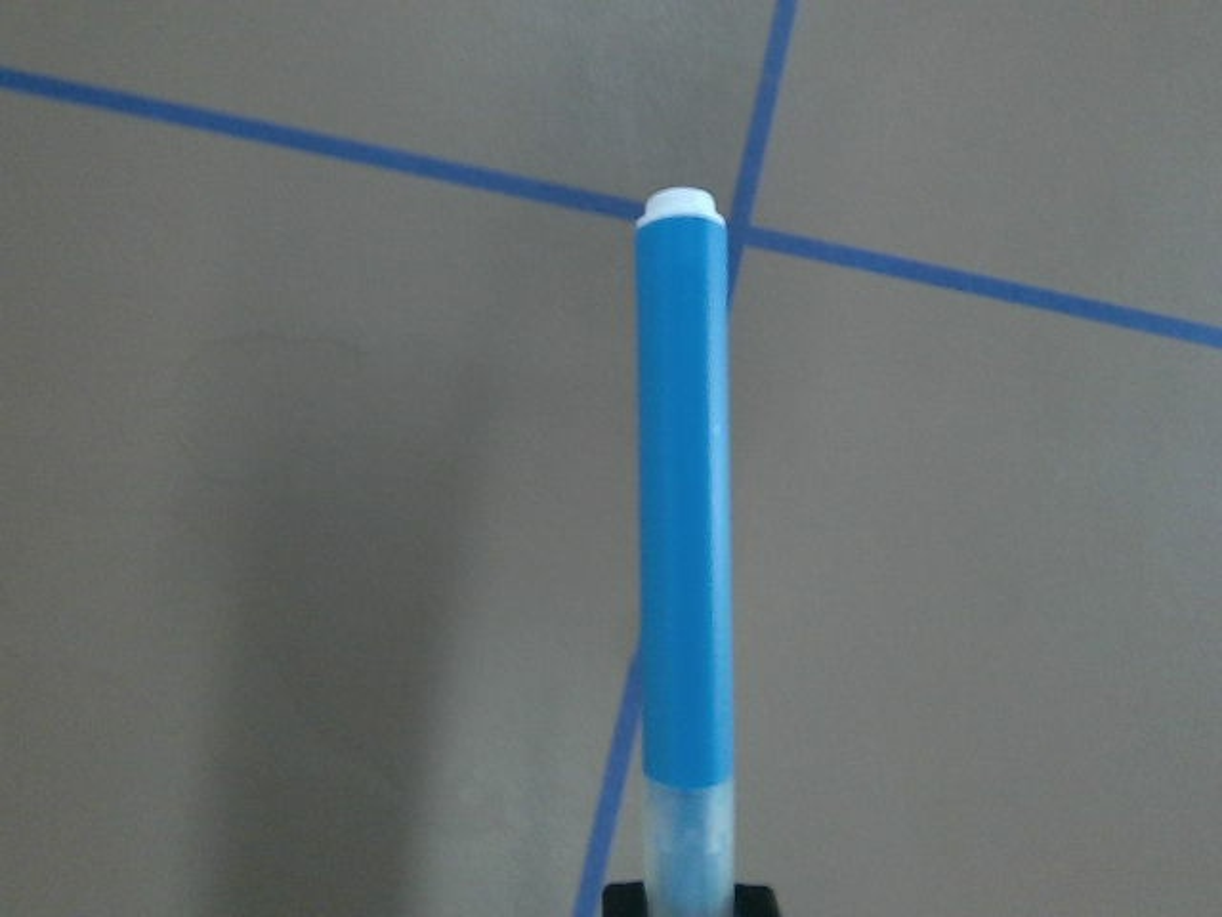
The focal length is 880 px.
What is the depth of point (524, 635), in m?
0.40
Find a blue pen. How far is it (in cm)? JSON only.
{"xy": [680, 230], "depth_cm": 14.9}
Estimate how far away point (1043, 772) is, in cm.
41.5
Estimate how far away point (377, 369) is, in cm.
39.6
